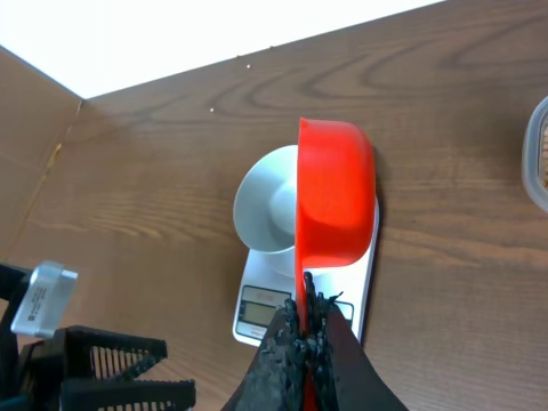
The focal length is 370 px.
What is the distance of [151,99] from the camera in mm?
791

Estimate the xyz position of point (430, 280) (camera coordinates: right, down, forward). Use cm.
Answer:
(15.0, 7.1, 34.3)

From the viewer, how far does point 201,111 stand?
26.38 inches

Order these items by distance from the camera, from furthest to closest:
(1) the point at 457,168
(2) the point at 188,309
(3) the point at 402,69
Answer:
(2) the point at 188,309 > (3) the point at 402,69 > (1) the point at 457,168

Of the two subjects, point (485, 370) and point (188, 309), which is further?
point (188, 309)

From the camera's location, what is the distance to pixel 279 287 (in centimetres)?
41.0

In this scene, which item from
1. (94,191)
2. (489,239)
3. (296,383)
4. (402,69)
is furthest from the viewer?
(94,191)

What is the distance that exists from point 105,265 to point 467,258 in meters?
0.561

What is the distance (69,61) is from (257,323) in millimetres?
763

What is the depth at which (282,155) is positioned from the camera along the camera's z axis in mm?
401

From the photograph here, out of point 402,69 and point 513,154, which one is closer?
point 513,154

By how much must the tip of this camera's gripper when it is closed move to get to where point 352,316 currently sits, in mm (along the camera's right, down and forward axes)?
(70, 73, 257)

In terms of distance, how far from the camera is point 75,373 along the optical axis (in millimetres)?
306

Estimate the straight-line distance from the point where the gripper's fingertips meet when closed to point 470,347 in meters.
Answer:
0.279

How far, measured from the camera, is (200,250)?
1.748ft

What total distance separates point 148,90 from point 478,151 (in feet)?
2.244

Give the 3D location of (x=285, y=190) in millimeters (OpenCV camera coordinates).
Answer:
(15, -18, 425)

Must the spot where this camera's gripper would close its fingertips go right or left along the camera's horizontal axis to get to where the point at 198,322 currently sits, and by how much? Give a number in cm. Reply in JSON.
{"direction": "left", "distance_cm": 10.2}

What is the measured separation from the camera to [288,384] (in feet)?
0.210

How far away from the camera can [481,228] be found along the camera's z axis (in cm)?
33.5

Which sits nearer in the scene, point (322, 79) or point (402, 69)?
point (402, 69)

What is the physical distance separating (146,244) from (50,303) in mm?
373

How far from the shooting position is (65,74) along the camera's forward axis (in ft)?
2.964

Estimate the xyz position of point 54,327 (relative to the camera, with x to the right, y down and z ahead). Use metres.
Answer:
(-0.135, 0.075, 0.237)

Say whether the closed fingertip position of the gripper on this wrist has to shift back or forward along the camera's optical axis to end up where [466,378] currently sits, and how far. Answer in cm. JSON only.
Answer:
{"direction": "forward", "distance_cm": 20.3}

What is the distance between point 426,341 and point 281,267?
16.3 centimetres

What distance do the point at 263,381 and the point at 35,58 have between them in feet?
3.411
